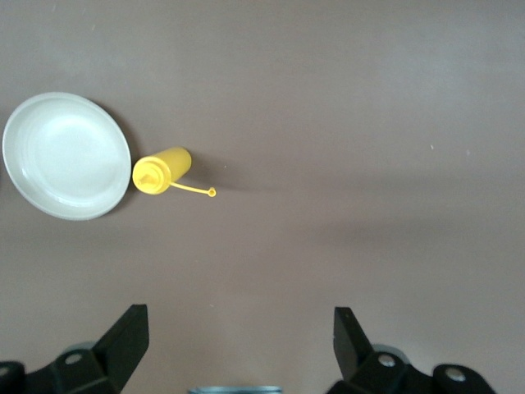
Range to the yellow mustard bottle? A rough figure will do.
Close to 15 in.
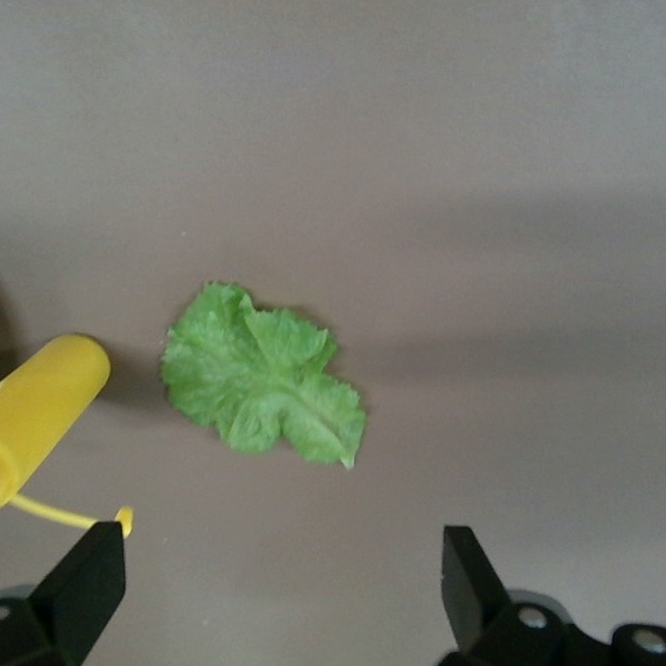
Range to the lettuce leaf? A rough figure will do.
Close to 15 in.
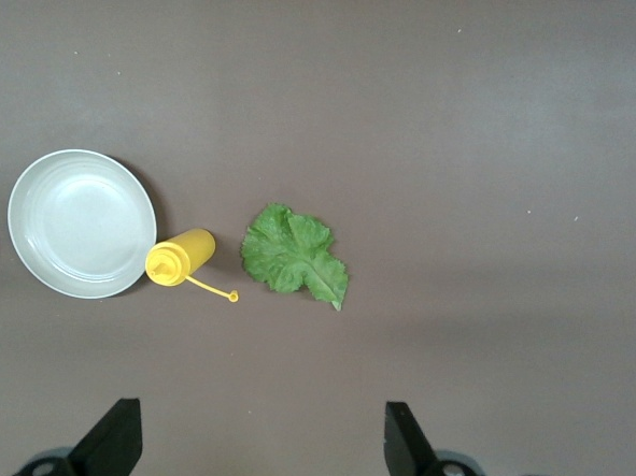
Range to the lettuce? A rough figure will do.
Close to 22 in.
